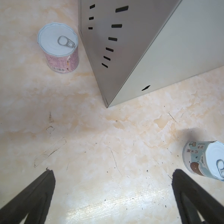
sensor-to-pink can at (59, 47) distance: 0.243 meters
object width the pink can at (59, 47): 0.070 meters
